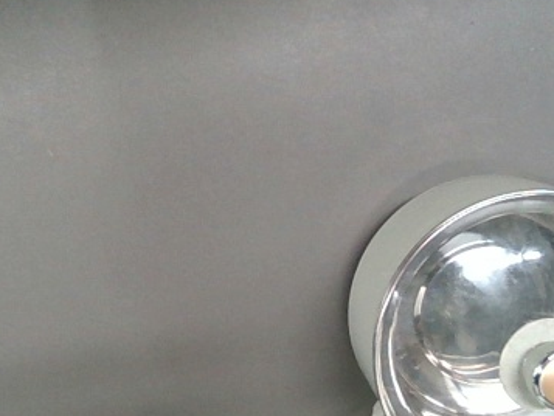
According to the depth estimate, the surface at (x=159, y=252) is 574 millimeters from the camera.
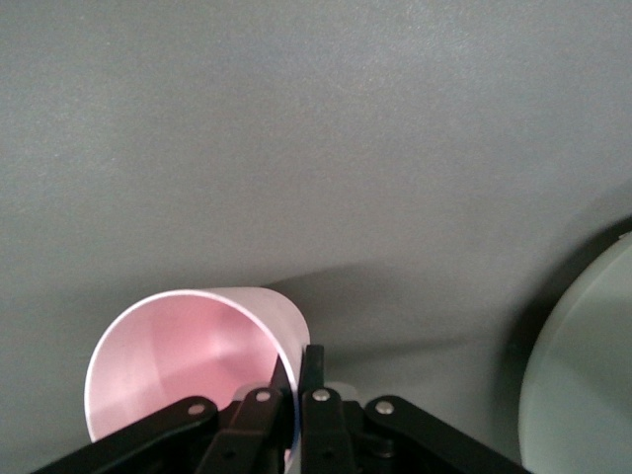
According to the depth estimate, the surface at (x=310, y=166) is 208 millimeters from the camera.
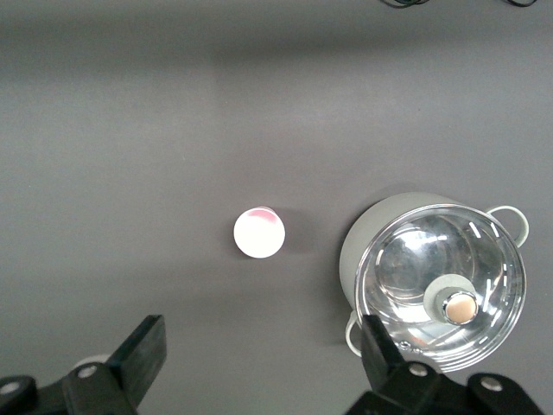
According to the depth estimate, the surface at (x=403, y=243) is 541 millimeters from the camera.
